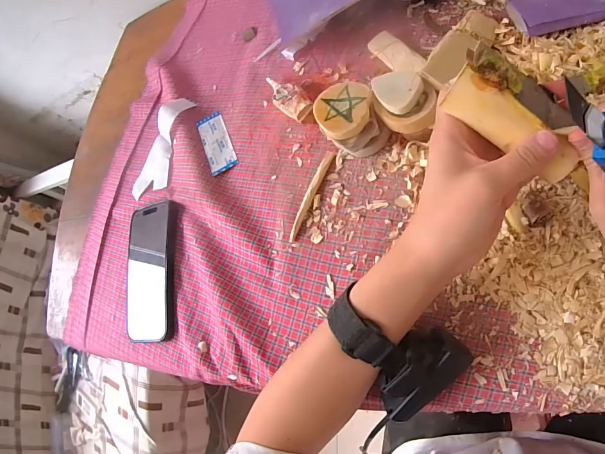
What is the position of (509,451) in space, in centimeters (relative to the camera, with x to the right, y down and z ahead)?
(21.6, 25.0, 34.0)

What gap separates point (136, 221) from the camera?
44.7 cm

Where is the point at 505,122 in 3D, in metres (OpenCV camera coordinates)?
(0.109, -0.062, 0.195)

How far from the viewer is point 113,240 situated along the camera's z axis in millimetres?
481

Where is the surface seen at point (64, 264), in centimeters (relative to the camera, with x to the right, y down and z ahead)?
(-38.4, 4.4, 54.2)

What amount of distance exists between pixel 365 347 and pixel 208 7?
1.818ft

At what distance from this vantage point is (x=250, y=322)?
342 mm

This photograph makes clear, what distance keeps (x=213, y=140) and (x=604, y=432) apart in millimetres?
561

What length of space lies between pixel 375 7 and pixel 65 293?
0.56 meters

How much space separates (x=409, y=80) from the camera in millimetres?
291

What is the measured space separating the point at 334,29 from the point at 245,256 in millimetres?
262

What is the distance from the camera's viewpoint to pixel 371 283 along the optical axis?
235 mm

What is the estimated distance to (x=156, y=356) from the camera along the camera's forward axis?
0.40m

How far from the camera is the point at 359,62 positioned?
0.37 metres

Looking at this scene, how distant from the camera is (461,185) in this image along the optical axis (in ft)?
0.65

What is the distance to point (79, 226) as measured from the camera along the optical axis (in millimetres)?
544

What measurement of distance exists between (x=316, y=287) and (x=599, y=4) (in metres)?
0.38
